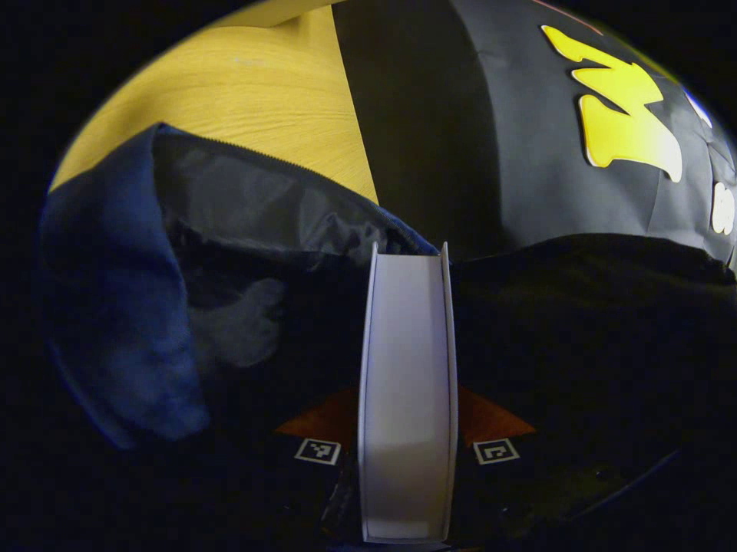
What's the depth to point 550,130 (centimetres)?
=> 18.9 centimetres
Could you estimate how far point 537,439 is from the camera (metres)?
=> 0.052 metres
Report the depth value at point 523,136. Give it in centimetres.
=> 21.0 centimetres
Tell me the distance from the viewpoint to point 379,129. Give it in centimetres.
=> 26.9 centimetres
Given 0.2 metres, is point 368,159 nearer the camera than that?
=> No
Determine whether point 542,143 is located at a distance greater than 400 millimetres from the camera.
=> No
